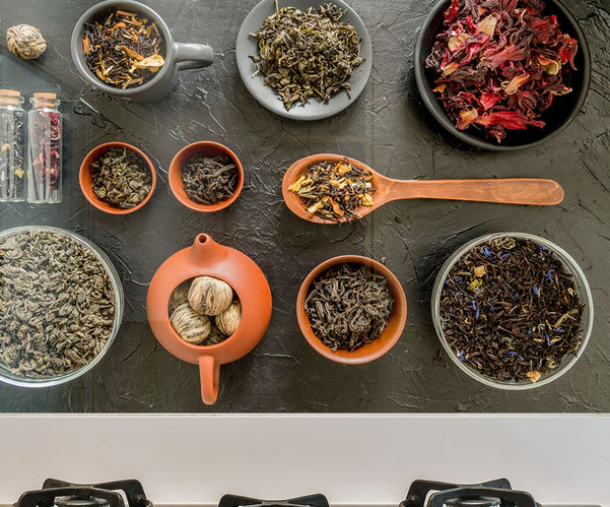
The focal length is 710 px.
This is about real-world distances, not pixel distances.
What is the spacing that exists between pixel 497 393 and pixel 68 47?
104 cm

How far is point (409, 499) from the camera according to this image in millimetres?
1243

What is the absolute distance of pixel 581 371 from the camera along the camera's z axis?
138 centimetres

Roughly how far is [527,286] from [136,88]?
774 millimetres

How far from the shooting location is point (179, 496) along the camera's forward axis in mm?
1297

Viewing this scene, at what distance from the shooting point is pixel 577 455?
1.34 m

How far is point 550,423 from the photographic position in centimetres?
134

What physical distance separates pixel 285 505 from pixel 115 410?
1.31ft

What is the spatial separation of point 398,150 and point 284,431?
0.56m

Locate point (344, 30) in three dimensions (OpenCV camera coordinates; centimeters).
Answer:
(7, -40, 127)

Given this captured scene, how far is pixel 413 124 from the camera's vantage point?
1343 millimetres

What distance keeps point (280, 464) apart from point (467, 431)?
0.35 m

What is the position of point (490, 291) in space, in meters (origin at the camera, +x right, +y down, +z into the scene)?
(0.33, 0.07, 1.29)

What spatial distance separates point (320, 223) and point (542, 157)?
44cm

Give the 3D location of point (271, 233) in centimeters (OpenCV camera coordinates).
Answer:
(-6, -4, 133)

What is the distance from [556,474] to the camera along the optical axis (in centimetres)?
134

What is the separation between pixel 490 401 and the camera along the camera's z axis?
4.46ft

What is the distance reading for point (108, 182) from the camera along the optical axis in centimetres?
130
